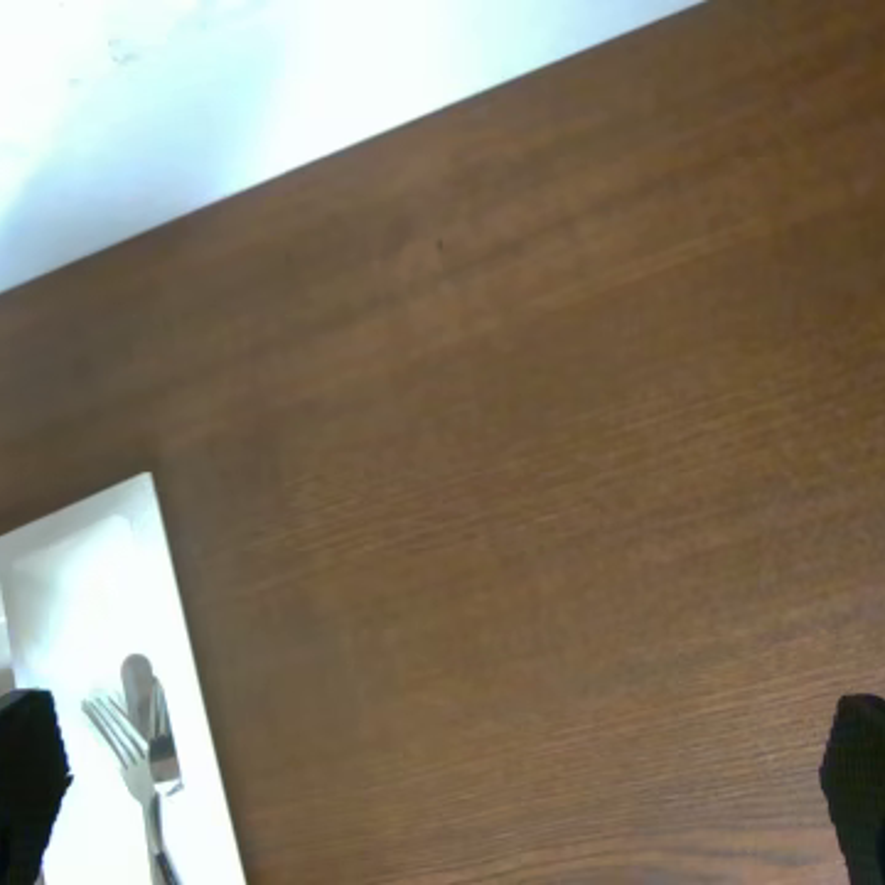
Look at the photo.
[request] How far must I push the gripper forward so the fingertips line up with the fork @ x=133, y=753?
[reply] Along where the gripper points, the separation between its tips and the fork @ x=133, y=753 is 0.229 meters.
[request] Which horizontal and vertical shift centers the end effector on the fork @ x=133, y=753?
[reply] To line the gripper up with the fork @ x=133, y=753, it should move 0.155 meters to the left and 0.243 meters down.
